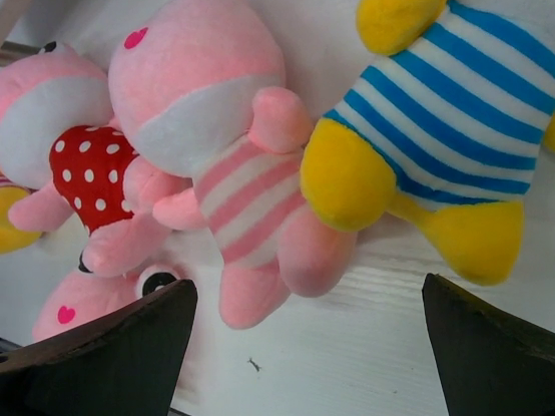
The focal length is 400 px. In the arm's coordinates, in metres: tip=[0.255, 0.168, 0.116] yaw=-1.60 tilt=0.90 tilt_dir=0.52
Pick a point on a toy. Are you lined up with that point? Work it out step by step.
Toy: at (203, 106)
Going straight down, the gripper lands at: (404, 246)
Error right in the picture ≈ -0.068 m
Error up in the picture ≈ 0.074 m
Picture right, in the arm's axes = (cos(yaw), sin(yaw)) = (cos(-1.60), sin(-1.60)) = (-0.029, -1.000)
Picture up, in the arm's axes = (-sin(yaw), cos(yaw)) = (1.000, -0.029)
Move = error right · picture right + error up · picture up = -0.068 · (-0.029, -1.000) + 0.074 · (1.000, -0.029) = (0.076, 0.066) m
New position = tip + move = (0.255, 0.168) + (0.076, 0.066) = (0.331, 0.234) m
Length of the move = √(0.076² + 0.066²) = 0.101 m
Lined up (within 0.02 m)? 0.101 ≥ 0.02, so no
